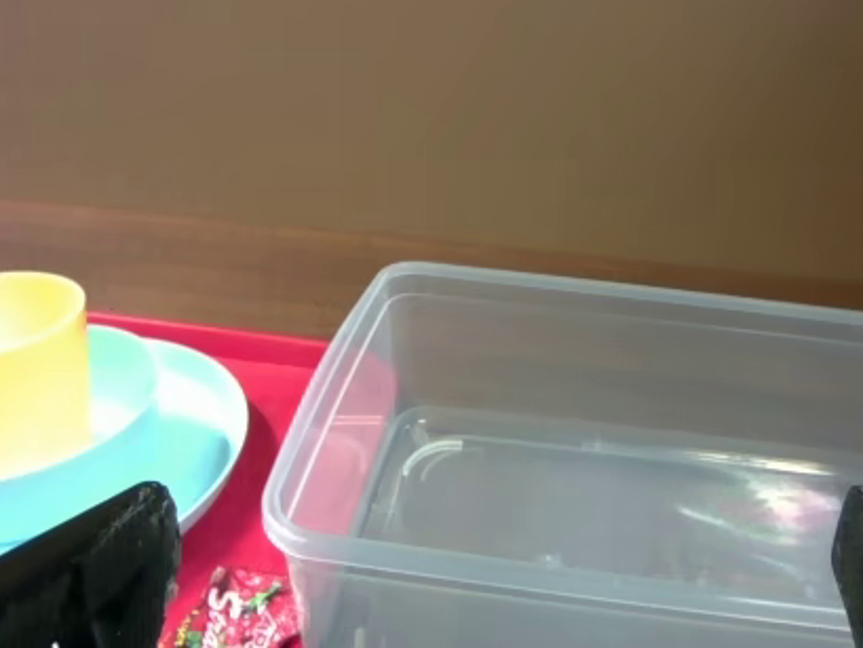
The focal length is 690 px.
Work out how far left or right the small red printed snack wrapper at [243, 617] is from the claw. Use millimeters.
102 millimeters to the left.

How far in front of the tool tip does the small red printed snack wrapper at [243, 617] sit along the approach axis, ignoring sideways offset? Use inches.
Roughly 4.3 inches.

